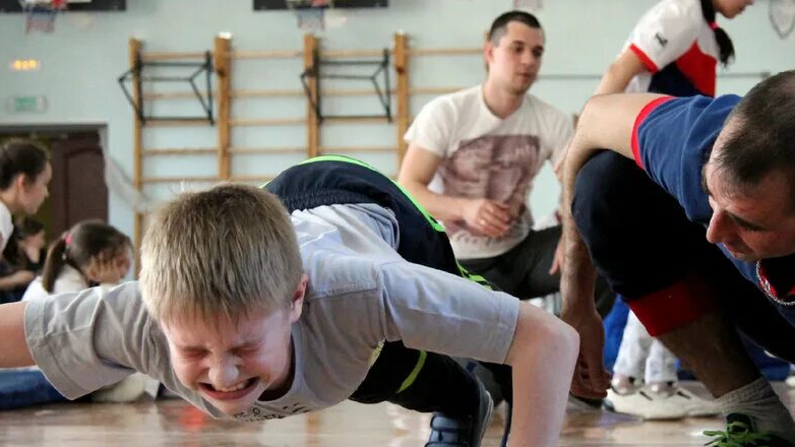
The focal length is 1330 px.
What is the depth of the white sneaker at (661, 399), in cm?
444.5
